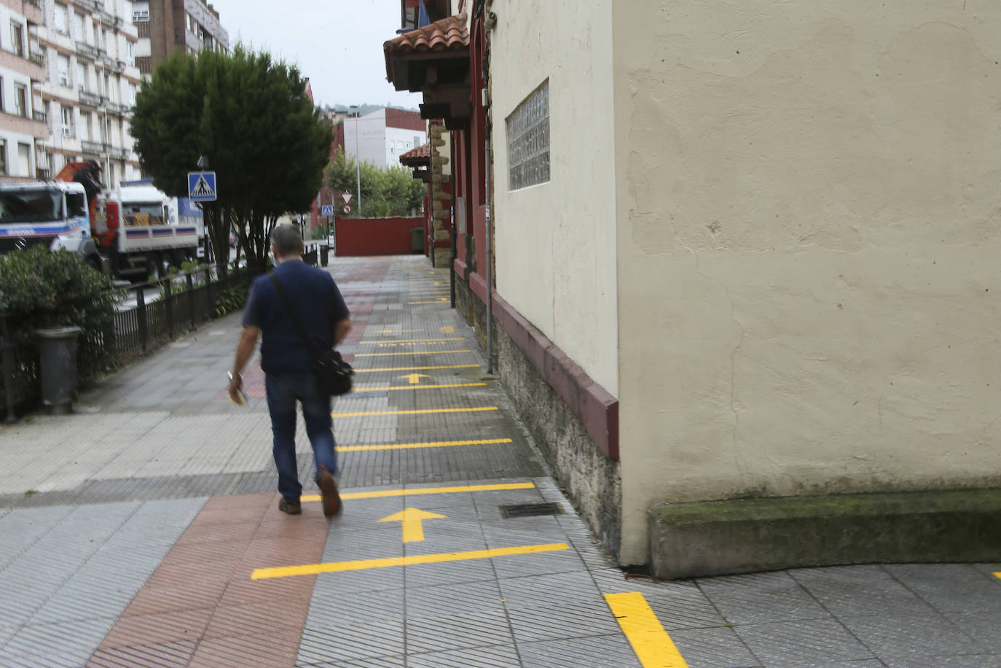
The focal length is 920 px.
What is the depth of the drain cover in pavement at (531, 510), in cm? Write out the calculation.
Opposite edges: (500, 512), (562, 508)
Physical size ≈ 37.7 cm
Apparent size = √((562 − 500)² + (512 − 508)²) = 62 px
Distance from the camera = focal length × physical size ÷ apparent size = 920 × 37.7 ÷ 62 = 559.4 cm
